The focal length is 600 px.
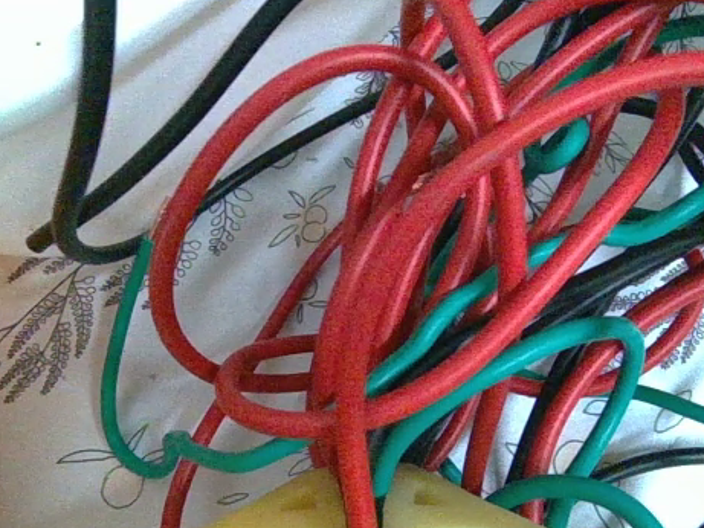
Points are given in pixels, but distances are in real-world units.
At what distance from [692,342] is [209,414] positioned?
99mm

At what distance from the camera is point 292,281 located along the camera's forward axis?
0.124m

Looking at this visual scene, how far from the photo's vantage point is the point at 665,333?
0.112m

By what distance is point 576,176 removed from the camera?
0.095 meters

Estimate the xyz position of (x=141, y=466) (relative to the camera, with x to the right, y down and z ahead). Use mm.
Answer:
(-40, 39, 112)

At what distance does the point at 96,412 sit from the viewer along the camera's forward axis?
117 millimetres

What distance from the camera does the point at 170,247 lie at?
0.077 metres

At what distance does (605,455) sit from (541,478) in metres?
0.032

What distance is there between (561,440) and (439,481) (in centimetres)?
4.0

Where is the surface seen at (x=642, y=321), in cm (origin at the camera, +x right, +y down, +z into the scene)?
(4.6, 0.9, 9.3)

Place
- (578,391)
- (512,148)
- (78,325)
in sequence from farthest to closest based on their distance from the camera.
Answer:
(78,325)
(578,391)
(512,148)

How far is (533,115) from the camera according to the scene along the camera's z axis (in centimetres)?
6.0

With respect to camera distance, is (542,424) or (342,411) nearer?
(342,411)

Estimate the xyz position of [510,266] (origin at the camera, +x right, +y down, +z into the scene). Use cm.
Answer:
(1.9, 0.0, 7.2)

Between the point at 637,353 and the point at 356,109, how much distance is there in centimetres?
8.0

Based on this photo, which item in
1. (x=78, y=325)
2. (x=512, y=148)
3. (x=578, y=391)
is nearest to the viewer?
(x=512, y=148)

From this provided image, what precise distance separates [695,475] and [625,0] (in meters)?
0.089

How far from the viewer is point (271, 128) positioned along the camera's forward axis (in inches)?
5.32

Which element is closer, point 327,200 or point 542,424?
point 542,424

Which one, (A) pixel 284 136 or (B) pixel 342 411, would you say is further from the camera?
(A) pixel 284 136

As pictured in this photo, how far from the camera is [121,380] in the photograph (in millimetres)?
119

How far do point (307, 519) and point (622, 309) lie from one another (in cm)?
8.0

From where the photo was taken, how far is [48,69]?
0.244ft
